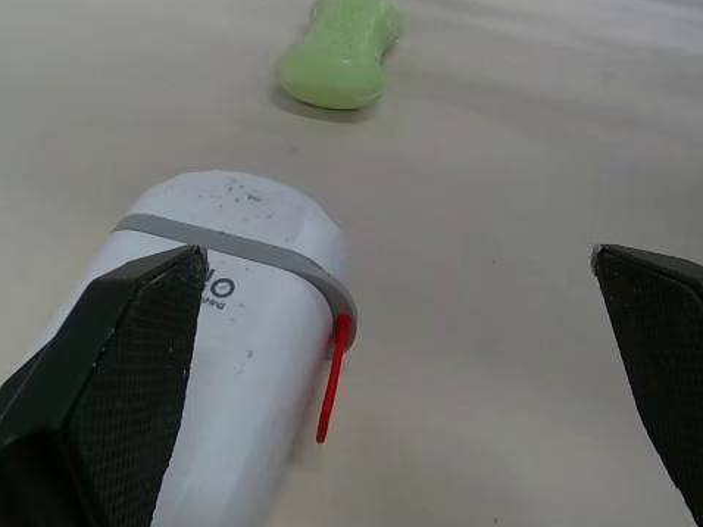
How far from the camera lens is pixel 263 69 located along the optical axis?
0.28m

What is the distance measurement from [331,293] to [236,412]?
4.1cm

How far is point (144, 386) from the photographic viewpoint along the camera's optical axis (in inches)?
2.98

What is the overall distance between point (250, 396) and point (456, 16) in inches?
11.49

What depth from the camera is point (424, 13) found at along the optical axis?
0.34 metres

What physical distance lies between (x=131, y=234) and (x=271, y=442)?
0.06 m

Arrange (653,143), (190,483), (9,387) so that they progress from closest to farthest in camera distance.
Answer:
(9,387) < (190,483) < (653,143)

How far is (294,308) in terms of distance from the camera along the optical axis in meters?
0.14

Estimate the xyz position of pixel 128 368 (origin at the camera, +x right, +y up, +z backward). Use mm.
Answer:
(-27, -13, -71)

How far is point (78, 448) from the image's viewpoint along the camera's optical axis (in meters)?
0.06

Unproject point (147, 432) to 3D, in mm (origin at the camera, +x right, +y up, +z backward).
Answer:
(-27, -22, -77)

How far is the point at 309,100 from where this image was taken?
0.860 ft

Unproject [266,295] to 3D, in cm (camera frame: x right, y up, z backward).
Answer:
(-2.0, -0.7, -14.1)

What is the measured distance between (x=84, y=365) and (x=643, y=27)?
397 mm

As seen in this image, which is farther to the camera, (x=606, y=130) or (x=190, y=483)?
(x=606, y=130)

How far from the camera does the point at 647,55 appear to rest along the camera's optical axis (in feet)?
1.09

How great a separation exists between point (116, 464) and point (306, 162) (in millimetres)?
183

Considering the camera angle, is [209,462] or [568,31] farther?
[568,31]

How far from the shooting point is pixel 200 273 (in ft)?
0.34

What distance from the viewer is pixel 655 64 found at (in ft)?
1.07

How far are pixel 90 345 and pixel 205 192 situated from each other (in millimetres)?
99

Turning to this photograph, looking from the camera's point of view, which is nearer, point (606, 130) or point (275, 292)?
point (275, 292)

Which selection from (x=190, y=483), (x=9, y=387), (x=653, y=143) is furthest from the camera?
(x=653, y=143)
